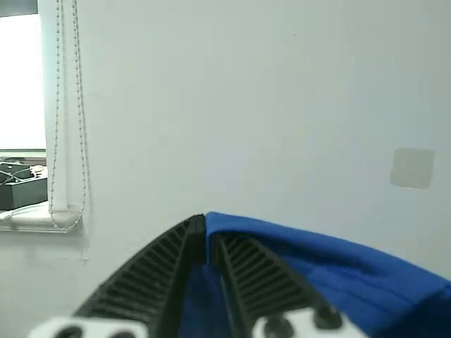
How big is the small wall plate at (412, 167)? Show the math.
Physical size ~ 6.2 cm
Opposite edges: (392, 164), (432, 170)
Apparent size = sqrt((432 - 392)**2 + (170 - 164)**2) = 40 px
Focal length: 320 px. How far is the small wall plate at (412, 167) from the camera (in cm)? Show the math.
Depth = focal length * physical size / apparent size = 320 * 6.2 / 40 = 49.6 cm
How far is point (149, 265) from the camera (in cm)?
10.0
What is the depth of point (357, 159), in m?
0.518
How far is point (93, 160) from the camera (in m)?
0.570
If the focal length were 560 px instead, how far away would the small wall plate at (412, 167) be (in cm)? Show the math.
Depth = focal length * physical size / apparent size = 560 * 6.2 / 40 = 86.8 cm
